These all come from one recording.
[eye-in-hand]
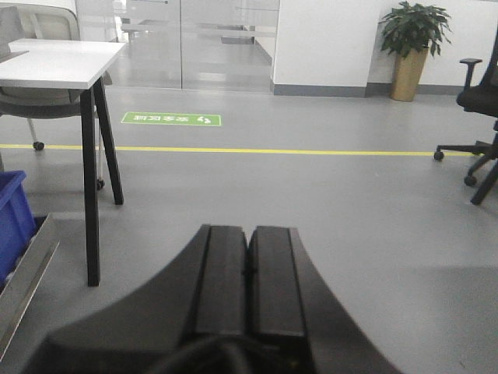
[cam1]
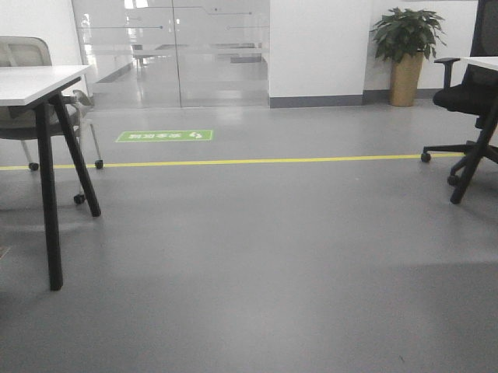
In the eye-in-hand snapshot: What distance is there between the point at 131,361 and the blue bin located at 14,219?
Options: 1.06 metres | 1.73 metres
1.06 metres
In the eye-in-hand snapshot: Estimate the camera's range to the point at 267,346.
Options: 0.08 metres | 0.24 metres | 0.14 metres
0.08 metres
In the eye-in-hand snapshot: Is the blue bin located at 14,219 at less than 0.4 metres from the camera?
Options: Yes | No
No
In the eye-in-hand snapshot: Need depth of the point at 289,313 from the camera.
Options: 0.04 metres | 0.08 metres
0.08 metres
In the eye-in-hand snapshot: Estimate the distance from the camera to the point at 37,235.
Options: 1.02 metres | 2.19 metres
1.02 metres
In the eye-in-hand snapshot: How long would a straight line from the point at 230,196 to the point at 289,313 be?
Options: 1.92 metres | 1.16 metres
1.92 metres
